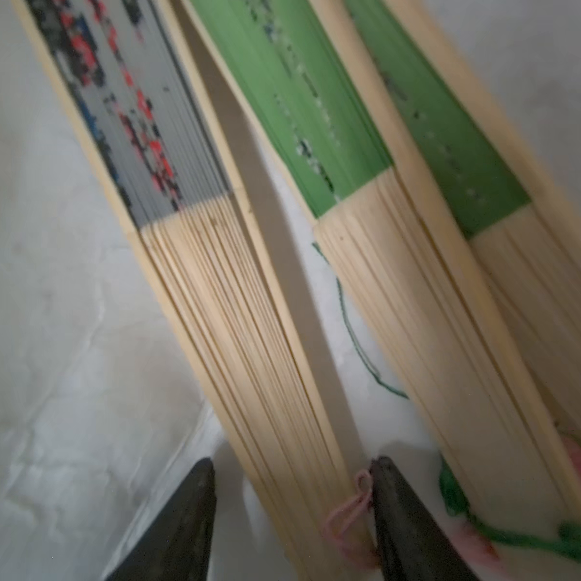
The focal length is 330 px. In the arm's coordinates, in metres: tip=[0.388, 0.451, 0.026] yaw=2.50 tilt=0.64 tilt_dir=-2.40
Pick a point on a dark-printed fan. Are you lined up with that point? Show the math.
Dark-printed fan: at (222, 311)
Going straight down, the gripper lands at: (296, 476)
Offset right in the picture ≈ -0.022 m
Offset up in the picture ≈ 0.042 m
Picture right, in the arm's axes = (cos(yaw), sin(yaw)) = (cos(2.50), sin(2.50)) = (-0.801, 0.598)
Picture up, in the arm's axes = (-sin(yaw), cos(yaw)) = (-0.598, -0.801)
Move = offset right * picture right + offset up * picture up = -0.022 * (-0.801, 0.598) + 0.042 * (-0.598, -0.801) = (-0.007, -0.047) m
Target = tip + move = (0.388, 0.451) + (-0.007, -0.047) = (0.381, 0.404) m
Distance to move = sqrt((-0.007)^2 + (-0.047)^2) = 0.048 m
Lined up (within 0.02 m)? 0.048 >= 0.02, so no
